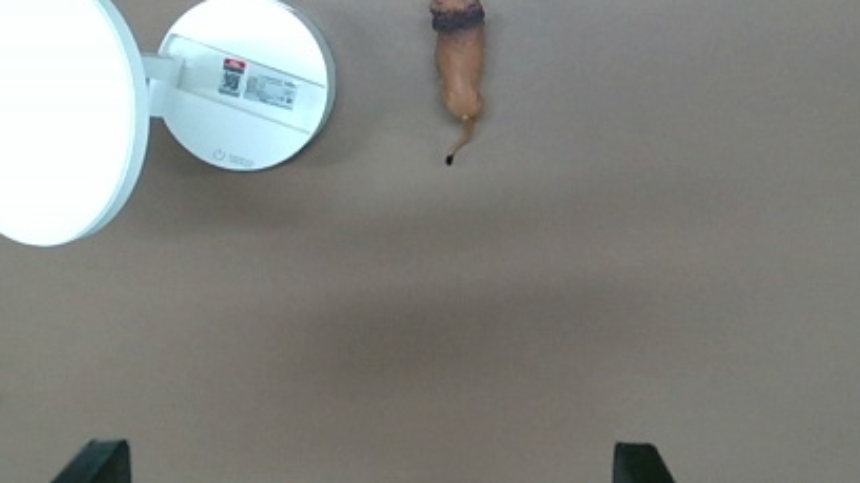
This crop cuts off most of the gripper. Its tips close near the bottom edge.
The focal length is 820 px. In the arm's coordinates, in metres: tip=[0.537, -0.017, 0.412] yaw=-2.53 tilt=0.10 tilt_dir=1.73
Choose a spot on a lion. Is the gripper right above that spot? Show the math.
Lion: at (464, 60)
Going straight down, the gripper lands at: (439, 132)
Offset right in the picture: about 0.018 m
Offset up in the picture: about 0.054 m
Picture right, in the arm's axes = (cos(yaw), sin(yaw)) = (cos(-2.53), sin(-2.53)) = (-0.819, -0.574)
Picture up, in the arm's axes = (-sin(yaw), cos(yaw)) = (0.574, -0.819)
Move = offset right * picture right + offset up * picture up = 0.018 * (-0.819, -0.574) + 0.054 * (0.574, -0.819) = (0.016, -0.055) m
Target = tip + move = (0.537, -0.017) + (0.016, -0.055) = (0.553, -0.072) m
Distance to move = sqrt(0.016^2 + (-0.055)^2) = 0.057 m
Lined up (within 0.02 m)? 0.057 >= 0.02, so no
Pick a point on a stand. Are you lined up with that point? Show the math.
Stand: at (135, 93)
Going straight down, the gripper lands at: (439, 132)
Offset right in the picture: about -0.111 m
Offset up in the picture: about 0.057 m
Picture right, in the arm's axes = (cos(yaw), sin(yaw)) = (cos(-2.53), sin(-2.53)) = (-0.819, -0.574)
Picture up, in the arm's axes = (-sin(yaw), cos(yaw)) = (0.574, -0.819)
Move = offset right * picture right + offset up * picture up = -0.111 * (-0.819, -0.574) + 0.057 * (0.574, -0.819) = (0.124, 0.017) m
Target = tip + move = (0.537, -0.017) + (0.124, 0.017) = (0.661, 0.000) m
Distance to move = sqrt(0.124^2 + 0.017^2) = 0.125 m
Lined up (within 0.02 m)? 0.125 >= 0.02, so no
